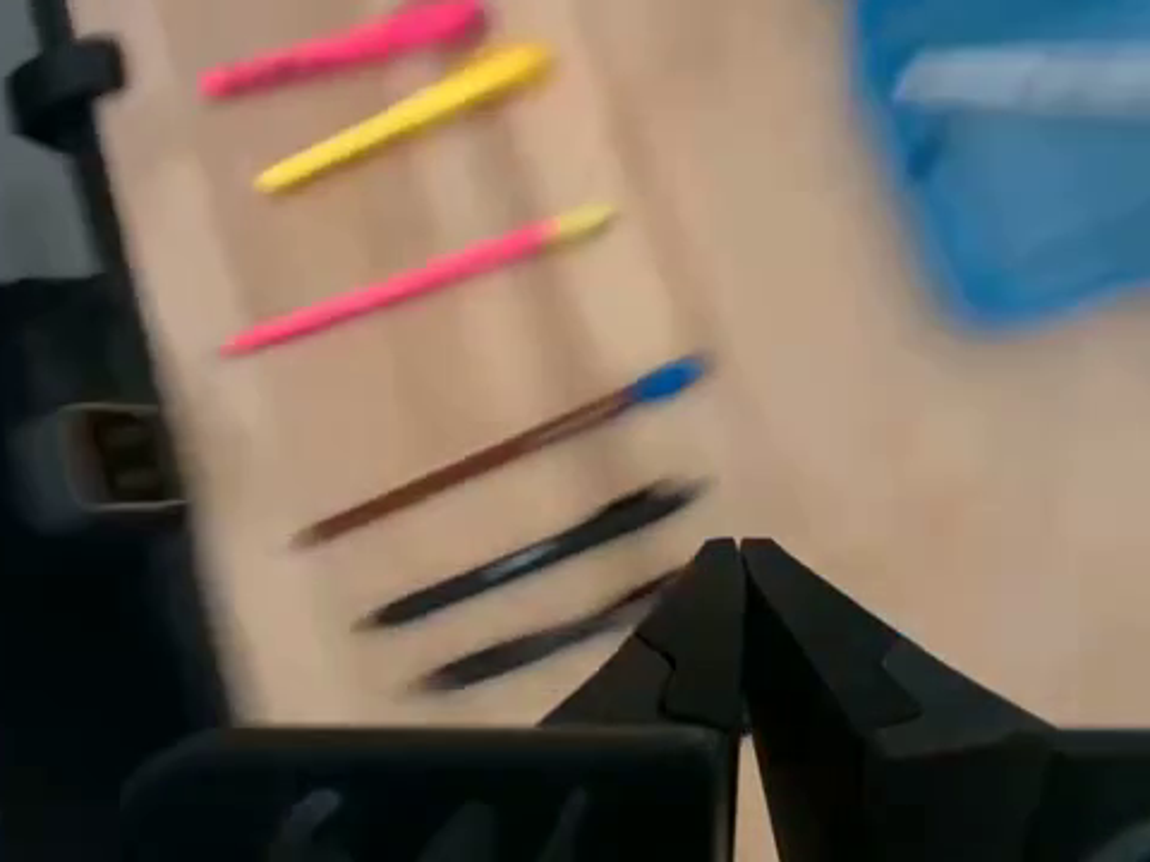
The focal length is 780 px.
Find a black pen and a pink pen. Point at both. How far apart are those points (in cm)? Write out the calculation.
Black pen: at (648, 504), depth ~ 29.2 cm
Pink pen: at (489, 255), depth ~ 30.9 cm
Gap in the image plane ~ 11.6 cm
Depth gap = 30.9 - 29.2 = 1.7 cm
Straight-line distance = sqrt(gap in the image plane**2 + depth gap**2) = sqrt(11.6**2 + 1.7**2) = 11.7 cm
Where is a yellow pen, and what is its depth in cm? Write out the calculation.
Location: (516, 63)
Edges: (260, 191), (545, 48)
Apparent span = sqrt((545 - 260)**2 + (191 - 48)**2) = 319 px
True span ~ 13.7 cm
Depth = focal length * true span / apparent span = 780 * 13.7 / 319 = 33.5 cm
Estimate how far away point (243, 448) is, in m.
0.326
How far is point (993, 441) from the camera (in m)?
0.275
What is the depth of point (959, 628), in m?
0.272
